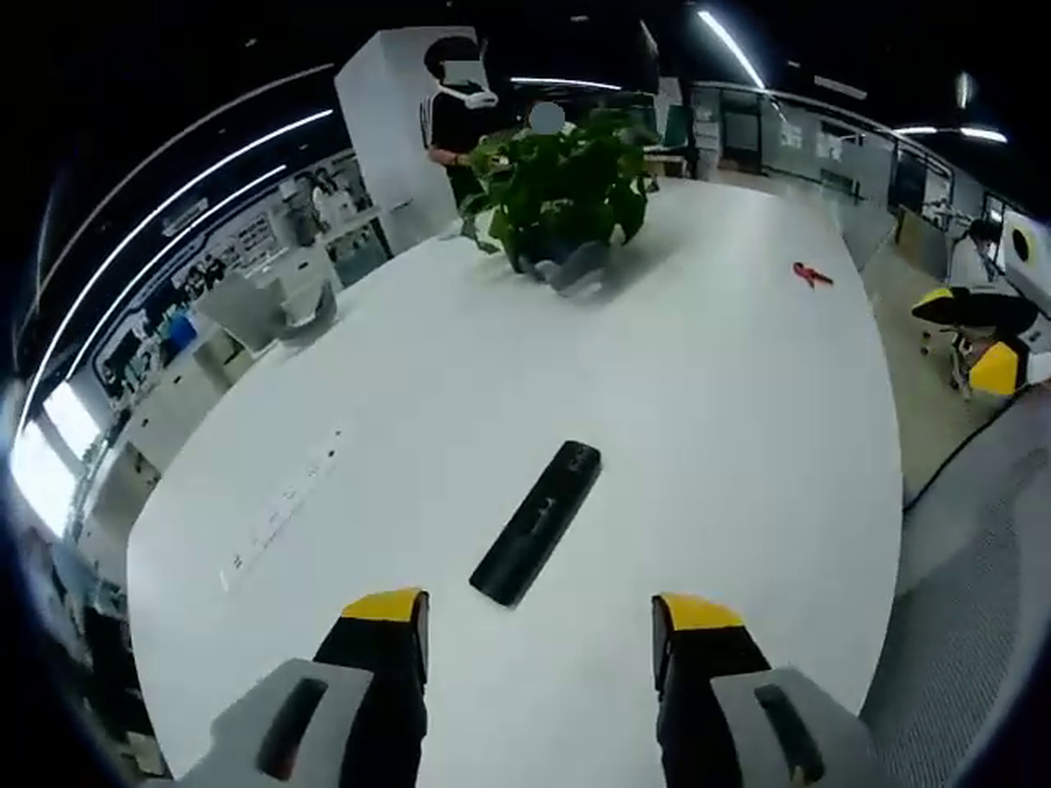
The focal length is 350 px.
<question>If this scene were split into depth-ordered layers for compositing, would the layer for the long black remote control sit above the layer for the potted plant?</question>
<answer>Yes</answer>
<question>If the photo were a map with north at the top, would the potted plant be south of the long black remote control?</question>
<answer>No</answer>
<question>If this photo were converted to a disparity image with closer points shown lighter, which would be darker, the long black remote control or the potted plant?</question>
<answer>The potted plant</answer>
